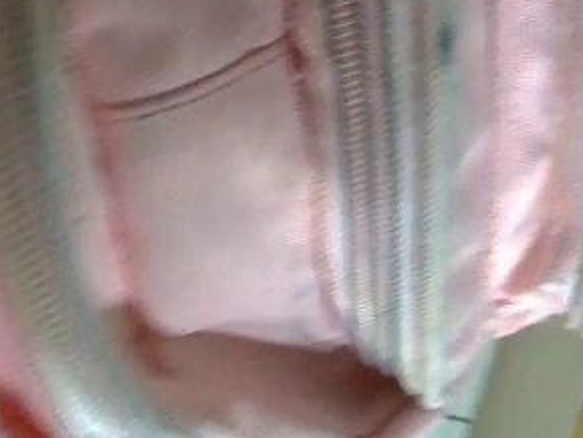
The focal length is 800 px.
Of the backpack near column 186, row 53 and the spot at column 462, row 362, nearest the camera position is the backpack near column 186, row 53.
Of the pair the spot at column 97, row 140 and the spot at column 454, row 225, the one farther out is the spot at column 454, row 225.
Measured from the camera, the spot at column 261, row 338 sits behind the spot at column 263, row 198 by 29mm.
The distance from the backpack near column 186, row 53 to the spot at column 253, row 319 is 60mm.
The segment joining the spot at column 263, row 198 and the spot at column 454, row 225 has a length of 41mm.
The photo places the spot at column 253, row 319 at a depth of 155mm.
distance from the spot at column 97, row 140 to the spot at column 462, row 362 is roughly 114mm
